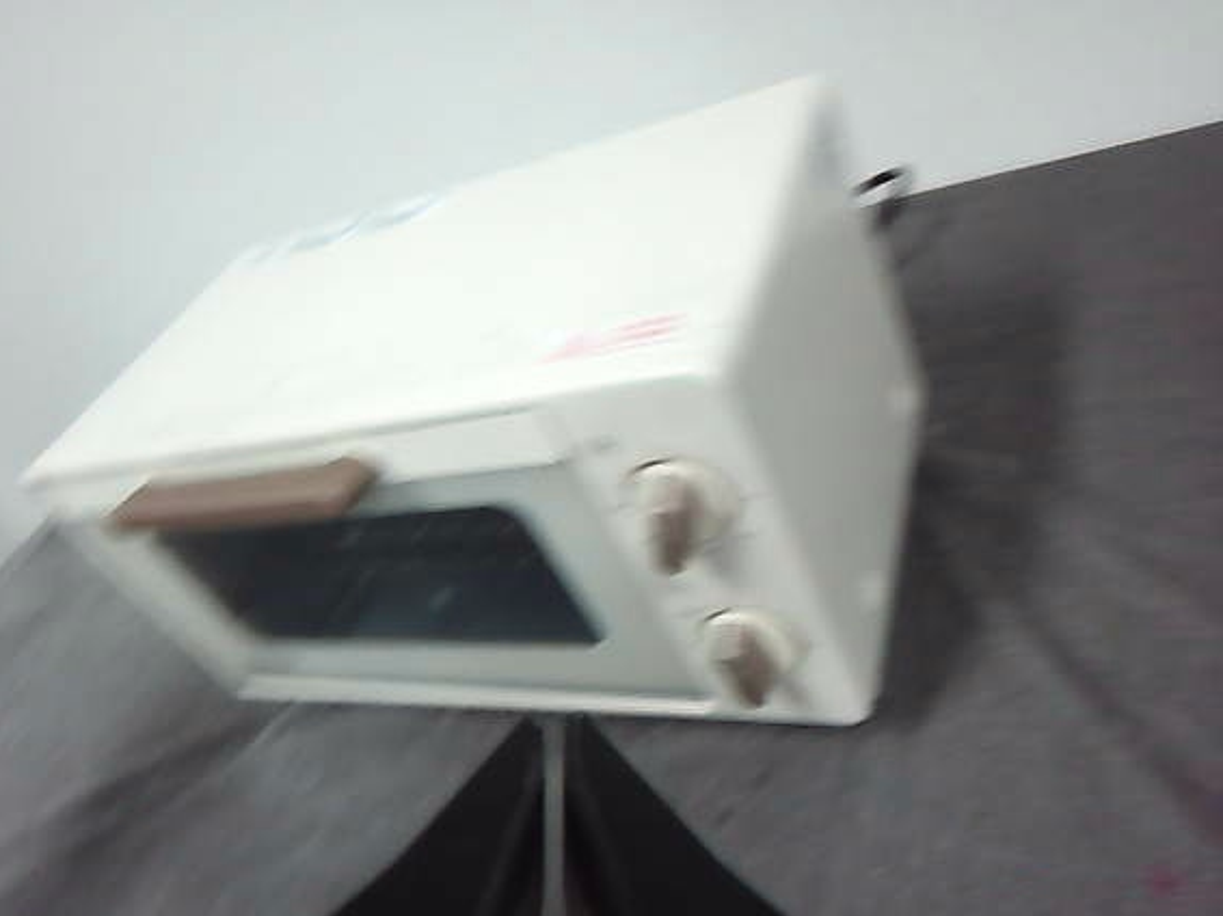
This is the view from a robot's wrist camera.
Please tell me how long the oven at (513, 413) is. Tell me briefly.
Estimated 40.3 cm.
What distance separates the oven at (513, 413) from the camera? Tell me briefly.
The depth is 32.3 cm.
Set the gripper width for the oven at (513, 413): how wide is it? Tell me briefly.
26.4 cm
